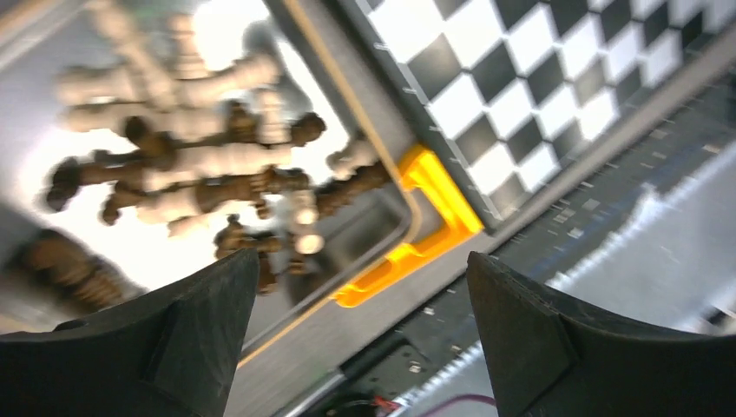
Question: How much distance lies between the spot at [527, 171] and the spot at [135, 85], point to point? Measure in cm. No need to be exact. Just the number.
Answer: 27

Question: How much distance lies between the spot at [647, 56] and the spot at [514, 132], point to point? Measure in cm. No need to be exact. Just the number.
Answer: 13

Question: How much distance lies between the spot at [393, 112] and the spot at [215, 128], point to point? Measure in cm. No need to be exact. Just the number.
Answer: 11

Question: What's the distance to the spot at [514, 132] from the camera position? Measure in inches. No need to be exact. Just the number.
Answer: 11

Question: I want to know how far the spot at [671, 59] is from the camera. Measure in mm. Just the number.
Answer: 298

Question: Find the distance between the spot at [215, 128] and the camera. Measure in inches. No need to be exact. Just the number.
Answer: 7

